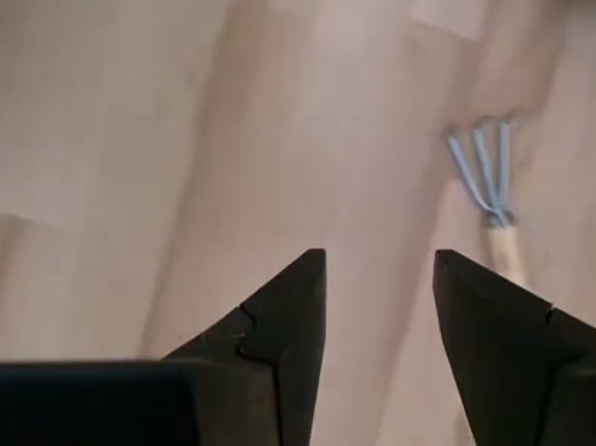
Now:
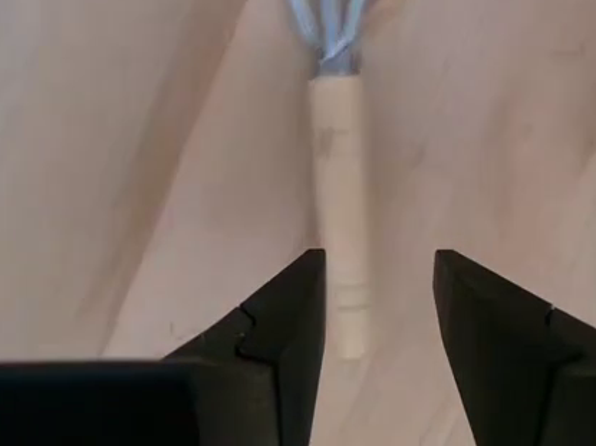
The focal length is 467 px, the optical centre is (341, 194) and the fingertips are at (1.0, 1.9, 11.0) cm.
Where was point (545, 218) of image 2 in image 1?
out of view
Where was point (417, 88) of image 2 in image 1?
[543, 220]
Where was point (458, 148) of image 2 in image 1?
[570, 250]
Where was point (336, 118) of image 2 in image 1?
[504, 247]
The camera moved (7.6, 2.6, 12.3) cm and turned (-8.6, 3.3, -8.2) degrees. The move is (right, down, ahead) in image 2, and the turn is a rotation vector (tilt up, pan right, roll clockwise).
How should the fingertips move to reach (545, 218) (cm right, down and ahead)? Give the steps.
Same point in image 1: out of view, so can't triangulate
Depth by eye ≈ 18.2 cm
Right of the camera = (x − centre x) × depth / focal length = (545 − 341) × 18.2 / 467 = 8.0 cm
Down from the camera = (y − centre y) × depth / focal length = (218 − 194) × 18.2 / 467 = 0.9 cm
From the fingertips = (right, down, depth) − fingertips = (8.0, 0.9, 18.2) − (1.0, 1.9, 11.0) = (7.0, -1.0, 7.2) cm
Between the fingers? no
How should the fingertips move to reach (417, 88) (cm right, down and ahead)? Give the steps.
Same point in image 1: (543, 220)
Lens distortion: small
Corrected for the turn = (543, 220) rotated by (8.6, -3.3, 8.2) degrees = (511, 176)
Disparity in x = 511 − 417 = 94 px
Pixels from centre = 511 − 341 = 170 px
Depth = (focal length × move right − pixels from centre × move ahead) / disparity = (467 × 7.6 − 170 × 12.3) / 94 = (3549.2 − 2091) / 94 = 1458.2 / 94 = 15.5 cm
Right of the camera = (x − centre x) × depth / focal length = (417 − 341) × 15.5 / 467 = 2.5 cm
Down from the camera = (y − centre y) × depth / focal length = (88 − 194) × 15.5 / 467 = -3.5 cm
From the fingertips = (right, down, depth) − fingertips = (2.5, -3.5, 15.5) − (1.0, 1.9, 11.0) = (1.5, -5.4, 4.5) cm
Between the fingers? no
